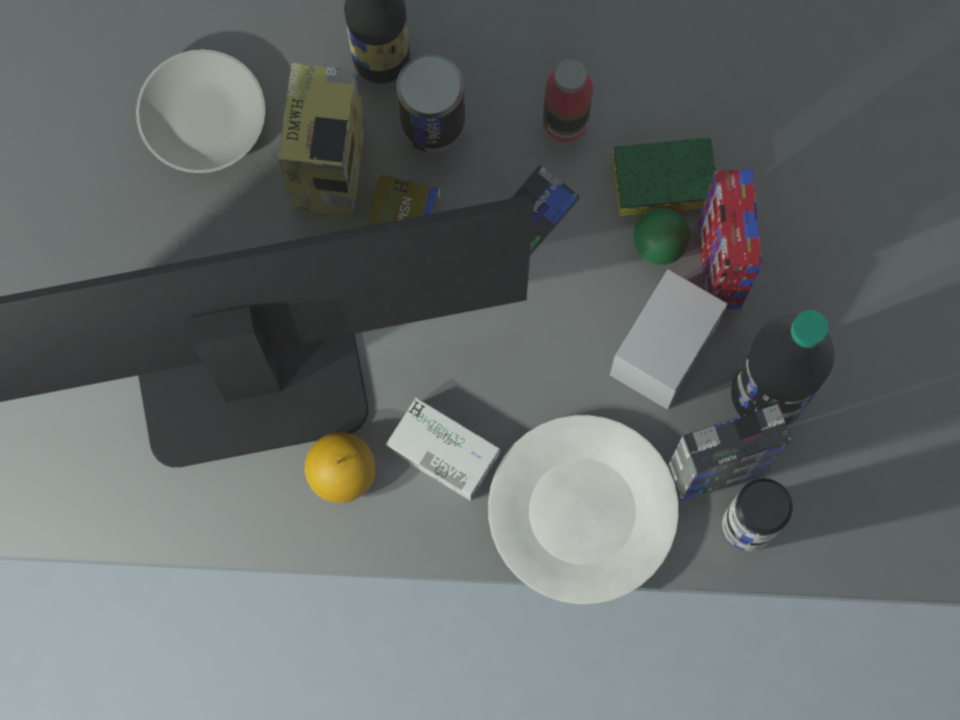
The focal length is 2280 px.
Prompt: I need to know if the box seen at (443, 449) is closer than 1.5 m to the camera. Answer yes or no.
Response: No.

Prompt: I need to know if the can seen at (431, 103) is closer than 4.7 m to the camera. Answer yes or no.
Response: Yes.

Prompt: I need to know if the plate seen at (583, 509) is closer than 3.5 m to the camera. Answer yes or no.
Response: Yes.

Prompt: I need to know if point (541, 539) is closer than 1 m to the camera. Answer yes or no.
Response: No.

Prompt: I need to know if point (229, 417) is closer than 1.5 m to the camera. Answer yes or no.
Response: No.

